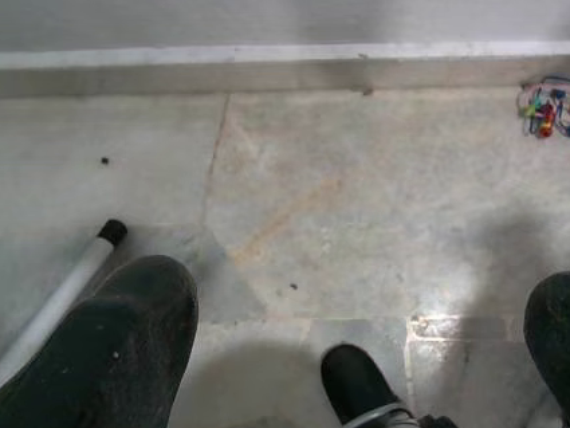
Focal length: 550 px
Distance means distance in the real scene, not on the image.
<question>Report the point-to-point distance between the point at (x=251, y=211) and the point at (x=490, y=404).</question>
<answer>roughly 14.6 inches</answer>
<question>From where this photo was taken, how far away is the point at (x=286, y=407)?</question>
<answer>The point at (x=286, y=407) sits about 25.2 inches away.</answer>
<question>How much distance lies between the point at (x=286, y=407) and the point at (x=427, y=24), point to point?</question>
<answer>roughly 18.1 inches</answer>
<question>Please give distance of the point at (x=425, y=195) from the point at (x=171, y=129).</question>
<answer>Just about 13.1 inches.</answer>
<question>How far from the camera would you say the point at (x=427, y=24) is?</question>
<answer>Estimated at 22.5 inches.</answer>
